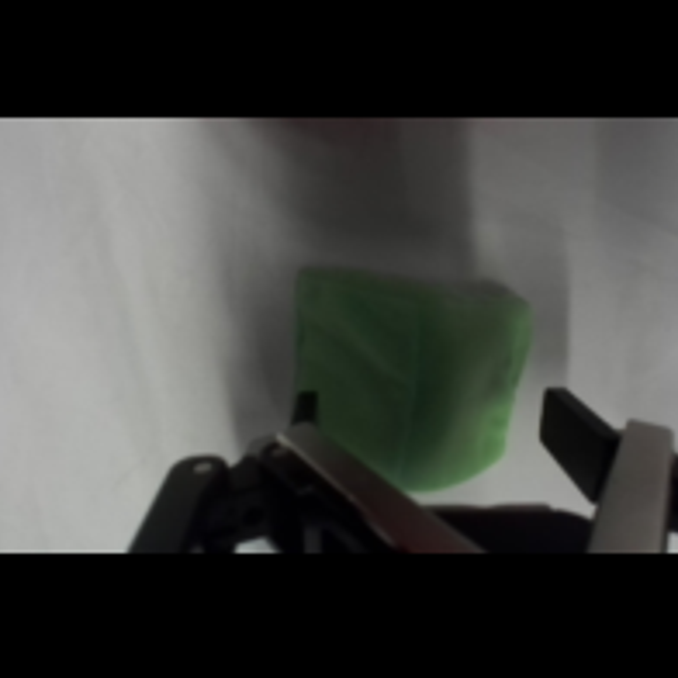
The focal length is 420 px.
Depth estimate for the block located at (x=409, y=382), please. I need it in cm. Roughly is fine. 15
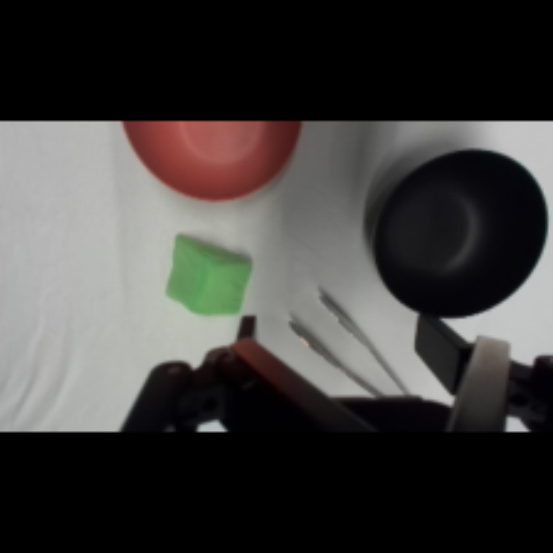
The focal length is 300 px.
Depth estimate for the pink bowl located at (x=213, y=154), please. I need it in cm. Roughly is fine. 34
